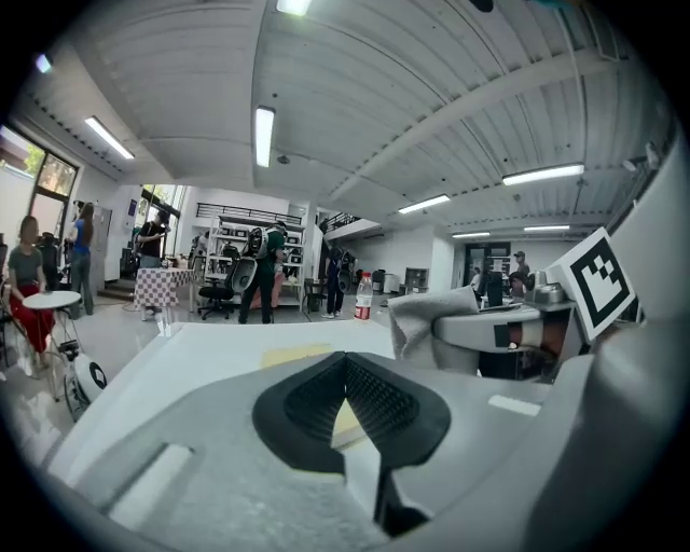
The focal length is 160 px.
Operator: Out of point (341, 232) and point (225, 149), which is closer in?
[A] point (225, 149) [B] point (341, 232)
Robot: A
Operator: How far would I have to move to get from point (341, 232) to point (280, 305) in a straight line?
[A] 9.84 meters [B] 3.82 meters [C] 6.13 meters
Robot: B
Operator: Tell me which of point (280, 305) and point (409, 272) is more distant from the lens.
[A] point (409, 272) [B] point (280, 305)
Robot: A
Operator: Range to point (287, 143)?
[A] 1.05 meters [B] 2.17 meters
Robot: B
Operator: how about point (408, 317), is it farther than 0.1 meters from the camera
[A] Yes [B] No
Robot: A
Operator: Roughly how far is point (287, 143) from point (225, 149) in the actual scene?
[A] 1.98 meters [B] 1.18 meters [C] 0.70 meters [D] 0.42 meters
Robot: B
